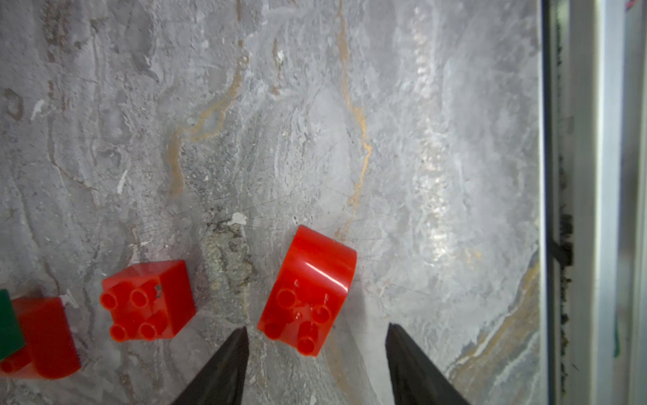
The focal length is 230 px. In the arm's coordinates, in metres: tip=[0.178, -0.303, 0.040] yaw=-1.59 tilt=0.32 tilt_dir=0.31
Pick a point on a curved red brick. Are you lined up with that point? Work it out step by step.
Curved red brick: pixel (308, 291)
Going straight down, the gripper lands at: (317, 336)
Error right in the image ≈ -0.004 m
Error up in the image ≈ 0.020 m
Image right, in the arm's axes = (cos(yaw), sin(yaw)) = (cos(-1.59), sin(-1.59)) = (-0.019, -1.000)
Image up, in the arm's axes = (-sin(yaw), cos(yaw)) = (1.000, -0.019)
Move = error right * image right + error up * image up = -0.004 * (-0.019, -1.000) + 0.020 * (1.000, -0.019) = (0.020, 0.004) m
New position = tip + move = (0.178, -0.303) + (0.020, 0.004) = (0.198, -0.299) m
Length of the move = sqrt(0.020^2 + 0.004^2) = 0.02040 m
Lined up (within 0.02 m)? 0.02040 >= 0.02, so no
